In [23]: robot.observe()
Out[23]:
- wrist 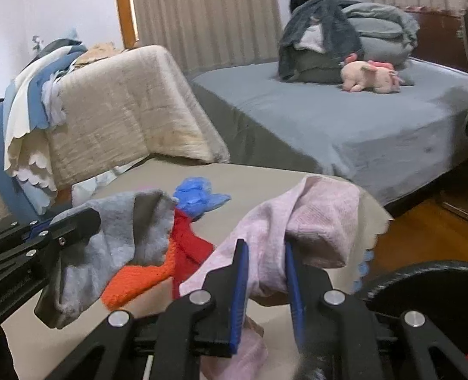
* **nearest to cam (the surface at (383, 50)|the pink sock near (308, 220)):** the pink sock near (308, 220)
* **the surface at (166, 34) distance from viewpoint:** 211.3 cm
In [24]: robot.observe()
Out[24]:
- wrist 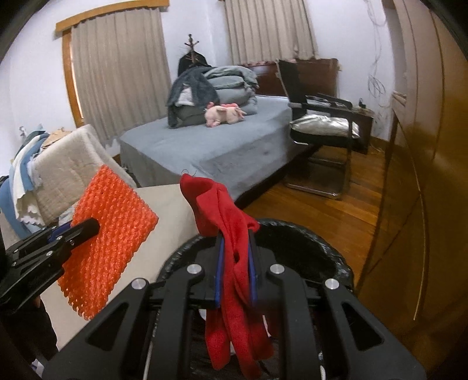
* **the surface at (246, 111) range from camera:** 141.4 cm
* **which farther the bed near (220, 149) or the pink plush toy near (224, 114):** the pink plush toy
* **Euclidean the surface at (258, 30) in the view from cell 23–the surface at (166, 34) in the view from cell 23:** 95.3 cm
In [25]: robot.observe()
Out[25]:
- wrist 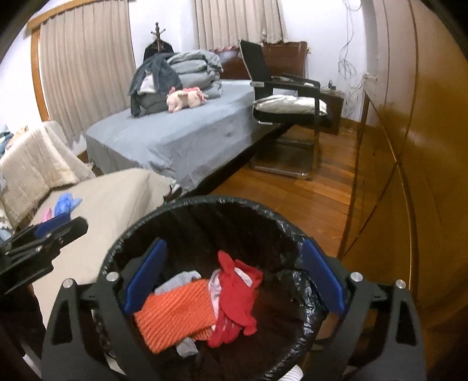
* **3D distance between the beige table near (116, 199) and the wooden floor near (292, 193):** 96.0 cm
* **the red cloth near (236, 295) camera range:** 26.8 cm
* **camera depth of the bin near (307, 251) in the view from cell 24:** 31.8 cm
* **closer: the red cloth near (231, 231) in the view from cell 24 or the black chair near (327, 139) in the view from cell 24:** the red cloth
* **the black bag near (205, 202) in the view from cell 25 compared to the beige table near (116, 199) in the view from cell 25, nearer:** the black bag
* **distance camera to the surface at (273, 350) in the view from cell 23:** 24.7 cm
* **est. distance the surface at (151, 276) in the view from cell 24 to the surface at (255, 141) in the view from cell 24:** 92.0 cm
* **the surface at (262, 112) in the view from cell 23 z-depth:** 103.5 cm
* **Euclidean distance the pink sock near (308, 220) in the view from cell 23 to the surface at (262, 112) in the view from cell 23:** 98.2 cm
